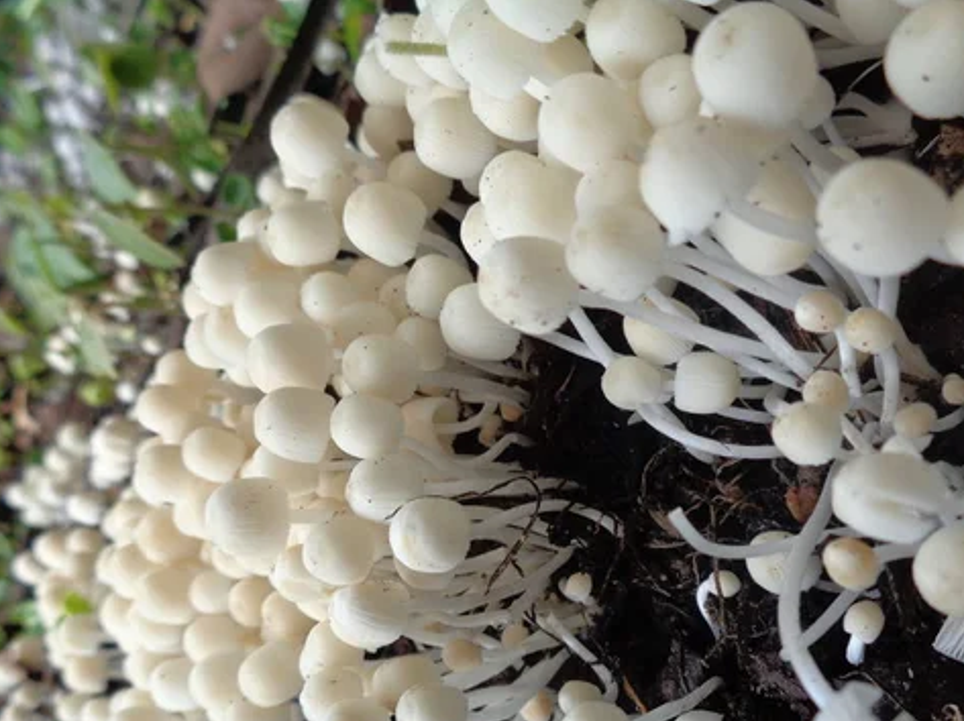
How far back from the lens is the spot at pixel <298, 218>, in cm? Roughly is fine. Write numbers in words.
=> fifteen centimetres
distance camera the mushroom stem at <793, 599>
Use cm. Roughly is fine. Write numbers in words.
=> twelve centimetres
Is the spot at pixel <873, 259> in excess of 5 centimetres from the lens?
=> yes
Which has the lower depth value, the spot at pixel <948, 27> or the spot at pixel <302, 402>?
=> the spot at pixel <948, 27>
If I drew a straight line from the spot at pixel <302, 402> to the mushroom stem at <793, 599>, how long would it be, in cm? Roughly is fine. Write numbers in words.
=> five centimetres
